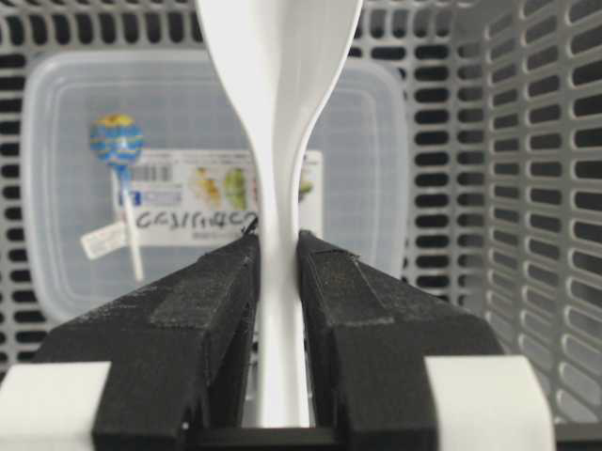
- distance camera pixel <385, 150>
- 0.335 metres
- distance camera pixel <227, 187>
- 0.330 metres
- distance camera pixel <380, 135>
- 0.335 metres
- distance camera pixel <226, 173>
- 0.329 metres
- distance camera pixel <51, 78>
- 0.322 metres
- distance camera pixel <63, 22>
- 0.364 metres
